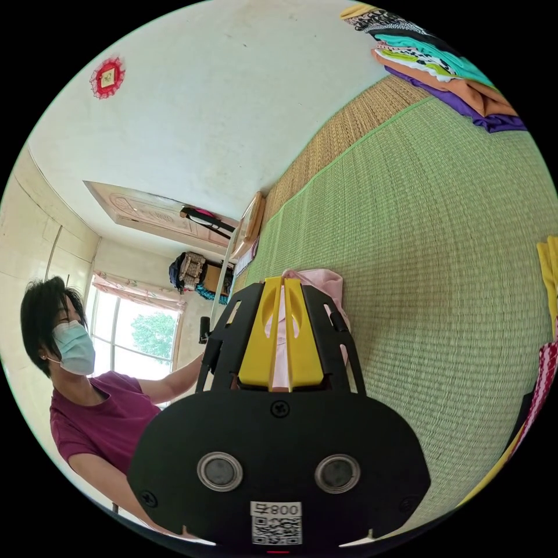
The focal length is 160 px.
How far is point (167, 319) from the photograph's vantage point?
114.76 inches

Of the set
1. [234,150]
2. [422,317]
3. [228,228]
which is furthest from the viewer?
[228,228]

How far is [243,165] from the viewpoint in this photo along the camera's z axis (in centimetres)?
77.4

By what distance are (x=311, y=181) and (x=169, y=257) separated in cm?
337.6

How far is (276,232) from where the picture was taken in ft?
2.177

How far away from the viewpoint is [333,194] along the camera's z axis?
37.1 centimetres

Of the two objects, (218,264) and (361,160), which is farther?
(218,264)

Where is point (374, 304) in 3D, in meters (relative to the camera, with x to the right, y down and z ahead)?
(0.136, 0.031, 0.218)

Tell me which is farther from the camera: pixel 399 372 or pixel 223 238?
pixel 223 238

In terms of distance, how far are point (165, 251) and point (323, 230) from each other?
127.50 inches

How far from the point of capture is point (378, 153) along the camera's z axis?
24.8cm

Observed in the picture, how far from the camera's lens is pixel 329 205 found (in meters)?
0.380

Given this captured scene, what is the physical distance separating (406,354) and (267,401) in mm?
196

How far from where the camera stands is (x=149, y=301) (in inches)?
102.35

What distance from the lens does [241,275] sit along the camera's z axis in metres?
1.056

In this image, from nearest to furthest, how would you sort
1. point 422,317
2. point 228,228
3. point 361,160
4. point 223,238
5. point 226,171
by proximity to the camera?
point 422,317 → point 361,160 → point 226,171 → point 228,228 → point 223,238

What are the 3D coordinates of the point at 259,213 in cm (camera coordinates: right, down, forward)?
(-13.6, -42.1, 92.1)

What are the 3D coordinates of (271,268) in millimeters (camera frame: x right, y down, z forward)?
(-41, -59, 620)

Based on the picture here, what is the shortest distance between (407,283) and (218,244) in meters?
2.460

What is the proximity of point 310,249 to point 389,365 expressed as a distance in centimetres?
31.6

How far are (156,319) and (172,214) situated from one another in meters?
2.514

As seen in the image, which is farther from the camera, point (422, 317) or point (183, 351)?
point (183, 351)

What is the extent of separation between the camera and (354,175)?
0.308 metres
